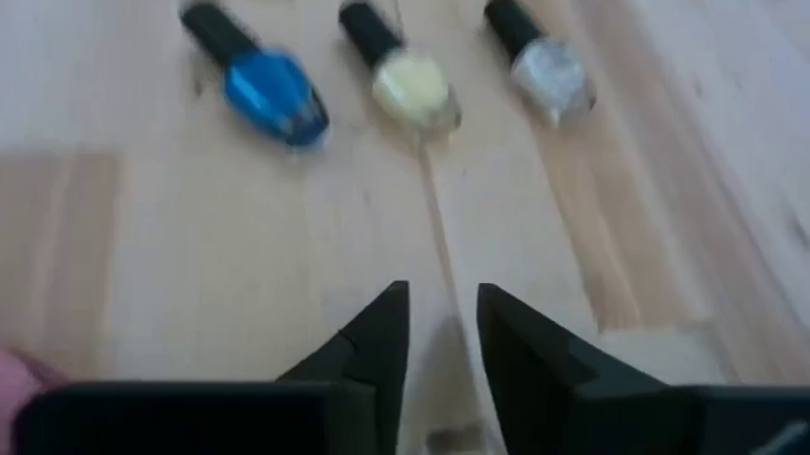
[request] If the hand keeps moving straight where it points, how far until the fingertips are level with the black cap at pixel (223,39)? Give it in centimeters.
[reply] About 5.3 centimeters.
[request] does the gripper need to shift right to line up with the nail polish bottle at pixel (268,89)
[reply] no
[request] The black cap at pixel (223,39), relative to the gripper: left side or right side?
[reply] I'd say left.
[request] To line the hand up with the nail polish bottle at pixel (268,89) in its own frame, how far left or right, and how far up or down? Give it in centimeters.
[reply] You'd move 5.3 centimeters left and 5.2 centimeters up.
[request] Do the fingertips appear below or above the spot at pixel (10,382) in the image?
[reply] In the image, the fingertips are above the spot at pixel (10,382).
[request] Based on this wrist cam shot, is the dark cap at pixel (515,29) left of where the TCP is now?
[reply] no
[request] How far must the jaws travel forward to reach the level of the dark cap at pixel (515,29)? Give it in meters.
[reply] Roughly 0.090 meters ahead of the tips.
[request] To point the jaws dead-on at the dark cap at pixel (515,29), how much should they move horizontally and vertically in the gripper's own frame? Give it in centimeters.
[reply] The gripper should go 3.4 centimeters right and 7.4 centimeters up.
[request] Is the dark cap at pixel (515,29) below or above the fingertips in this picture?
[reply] The dark cap at pixel (515,29) appears above the fingertips in the picture.
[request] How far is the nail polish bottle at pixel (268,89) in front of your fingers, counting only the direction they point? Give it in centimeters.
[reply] 3.8 centimeters from the fingertips.
